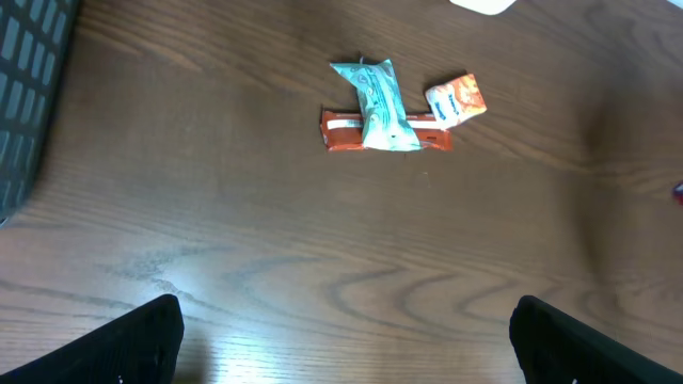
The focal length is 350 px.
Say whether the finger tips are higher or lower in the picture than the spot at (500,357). higher
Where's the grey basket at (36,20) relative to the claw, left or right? left
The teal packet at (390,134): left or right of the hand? right
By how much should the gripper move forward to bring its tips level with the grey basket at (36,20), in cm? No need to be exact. 22 cm
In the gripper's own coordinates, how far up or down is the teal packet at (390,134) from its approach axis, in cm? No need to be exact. down by 4 cm
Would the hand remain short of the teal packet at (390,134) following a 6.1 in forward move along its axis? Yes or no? yes
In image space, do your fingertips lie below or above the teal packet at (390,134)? below
